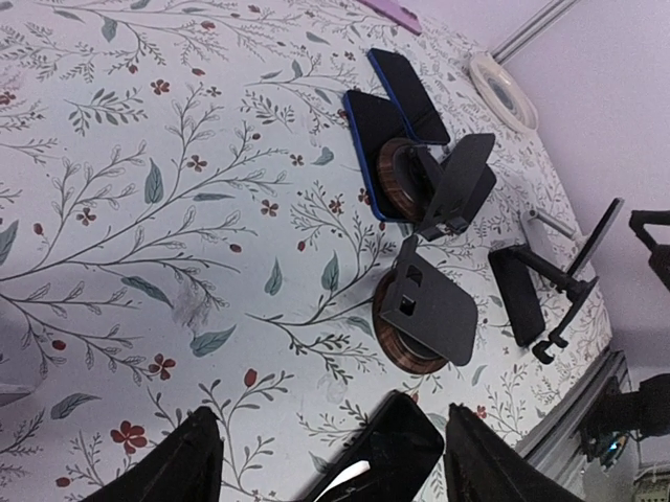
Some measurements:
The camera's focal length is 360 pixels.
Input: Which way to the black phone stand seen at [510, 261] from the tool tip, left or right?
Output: right
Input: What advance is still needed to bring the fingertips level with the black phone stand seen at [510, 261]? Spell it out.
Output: eleven inches
